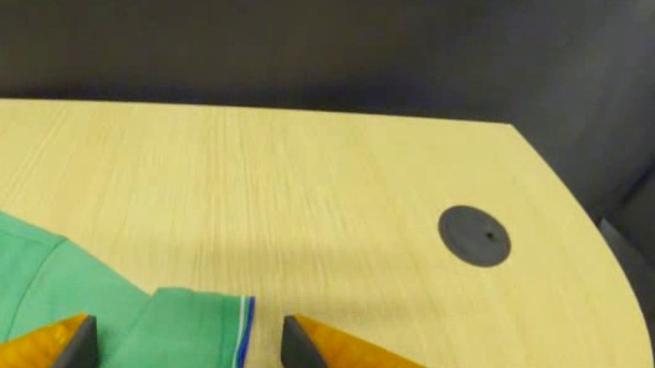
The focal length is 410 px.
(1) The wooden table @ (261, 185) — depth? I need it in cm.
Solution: Around 23.3 centimetres.
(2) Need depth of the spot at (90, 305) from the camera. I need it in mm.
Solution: Looks like 145 millimetres.
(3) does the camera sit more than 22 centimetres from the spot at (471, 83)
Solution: yes
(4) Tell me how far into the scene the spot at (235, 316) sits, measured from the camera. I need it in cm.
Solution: About 16.6 centimetres from the camera.
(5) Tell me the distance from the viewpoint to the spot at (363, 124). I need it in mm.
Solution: Depth: 318 millimetres.
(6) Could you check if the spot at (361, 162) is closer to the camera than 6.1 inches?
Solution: no
